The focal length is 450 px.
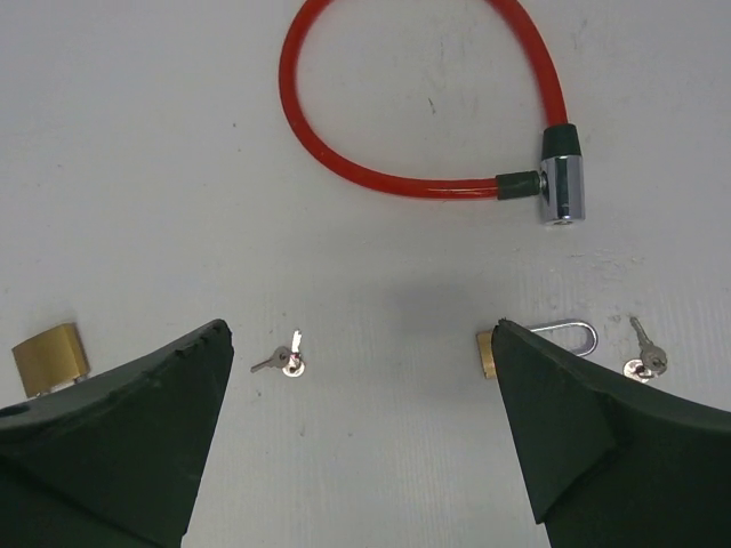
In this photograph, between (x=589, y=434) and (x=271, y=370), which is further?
(x=271, y=370)

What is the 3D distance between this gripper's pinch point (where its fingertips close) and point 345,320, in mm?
172

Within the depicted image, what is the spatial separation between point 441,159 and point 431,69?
66 millimetres

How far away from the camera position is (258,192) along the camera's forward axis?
339mm

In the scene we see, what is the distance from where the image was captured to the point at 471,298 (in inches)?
11.86

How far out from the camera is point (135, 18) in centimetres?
37.2

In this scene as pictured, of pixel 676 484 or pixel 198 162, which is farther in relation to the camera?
pixel 198 162

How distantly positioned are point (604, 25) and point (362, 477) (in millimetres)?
347

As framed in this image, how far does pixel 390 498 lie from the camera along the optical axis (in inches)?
12.10

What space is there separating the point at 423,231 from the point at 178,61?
246 millimetres

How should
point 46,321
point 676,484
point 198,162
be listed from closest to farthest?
point 676,484, point 198,162, point 46,321

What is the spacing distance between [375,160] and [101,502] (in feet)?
0.912

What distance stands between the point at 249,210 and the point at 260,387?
0.134m

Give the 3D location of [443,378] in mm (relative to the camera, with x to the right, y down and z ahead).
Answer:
(52, 69, 303)

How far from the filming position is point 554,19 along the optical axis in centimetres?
29.7

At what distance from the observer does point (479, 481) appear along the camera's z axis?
0.295 meters

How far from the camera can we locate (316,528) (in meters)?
0.318

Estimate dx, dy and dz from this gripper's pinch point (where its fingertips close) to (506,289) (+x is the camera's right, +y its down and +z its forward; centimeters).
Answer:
(9.4, -0.9, 14.7)

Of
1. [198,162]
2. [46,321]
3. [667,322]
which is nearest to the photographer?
[667,322]

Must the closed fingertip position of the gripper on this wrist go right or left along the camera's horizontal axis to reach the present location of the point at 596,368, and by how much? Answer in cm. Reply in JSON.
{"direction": "right", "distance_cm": 5.4}

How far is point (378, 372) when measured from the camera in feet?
1.027

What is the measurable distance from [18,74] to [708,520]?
21.15 inches

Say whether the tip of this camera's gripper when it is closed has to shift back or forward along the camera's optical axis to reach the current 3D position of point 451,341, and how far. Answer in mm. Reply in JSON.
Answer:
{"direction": "forward", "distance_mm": 153}

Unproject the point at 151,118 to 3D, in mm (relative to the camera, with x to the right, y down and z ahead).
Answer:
(-178, -131, 363)

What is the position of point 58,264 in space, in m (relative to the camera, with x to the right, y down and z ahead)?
(-0.265, -0.011, 0.377)

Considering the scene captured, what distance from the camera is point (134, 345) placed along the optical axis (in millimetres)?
358

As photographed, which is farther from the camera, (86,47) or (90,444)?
(86,47)
